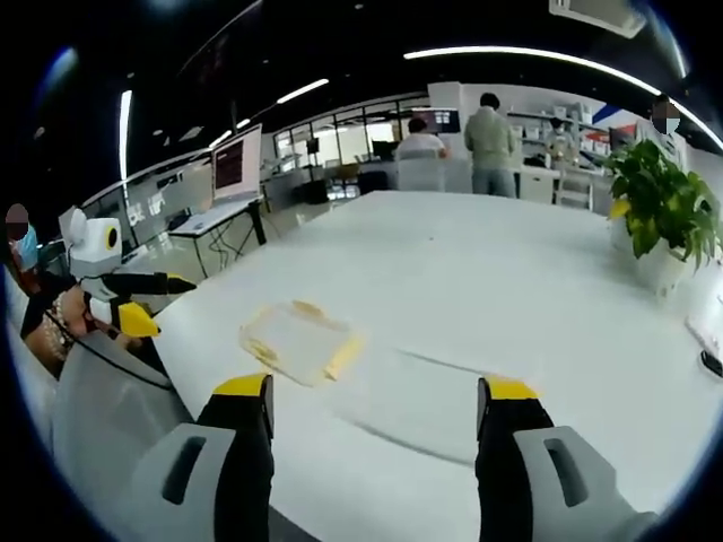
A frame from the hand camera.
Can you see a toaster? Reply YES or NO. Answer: NO
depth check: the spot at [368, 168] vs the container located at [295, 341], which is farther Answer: Comparing the spot at [368, 168] with the container located at [295, 341], the object at greater depth is the spot at [368, 168].
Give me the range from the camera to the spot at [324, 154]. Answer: From the viewpoint of this photo, the spot at [324, 154] is 482.1 centimeters away.
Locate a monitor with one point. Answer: [237, 164]
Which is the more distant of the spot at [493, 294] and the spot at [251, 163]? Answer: Between the spot at [493, 294] and the spot at [251, 163], the object deeper in the scene is the spot at [251, 163].
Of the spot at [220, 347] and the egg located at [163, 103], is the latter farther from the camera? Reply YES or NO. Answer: I can't tell, because I don't see any egg.
